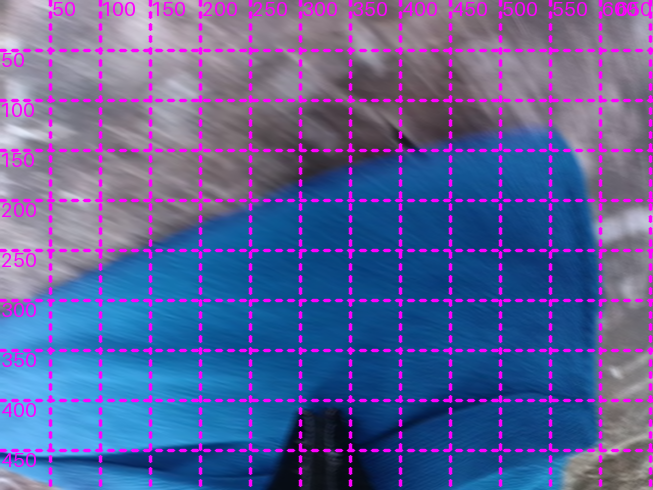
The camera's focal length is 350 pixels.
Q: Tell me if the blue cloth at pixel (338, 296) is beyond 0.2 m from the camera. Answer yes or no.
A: no
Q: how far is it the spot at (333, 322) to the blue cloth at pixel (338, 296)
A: 0.007 m
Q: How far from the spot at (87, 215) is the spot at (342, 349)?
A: 0.097 m
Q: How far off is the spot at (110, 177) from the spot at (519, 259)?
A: 0.124 m
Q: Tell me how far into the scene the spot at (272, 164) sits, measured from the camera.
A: 0.088 m
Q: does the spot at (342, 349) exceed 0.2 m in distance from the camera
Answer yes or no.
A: no
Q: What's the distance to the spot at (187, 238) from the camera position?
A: 0.095 m
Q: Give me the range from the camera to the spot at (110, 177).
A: 0.100 m
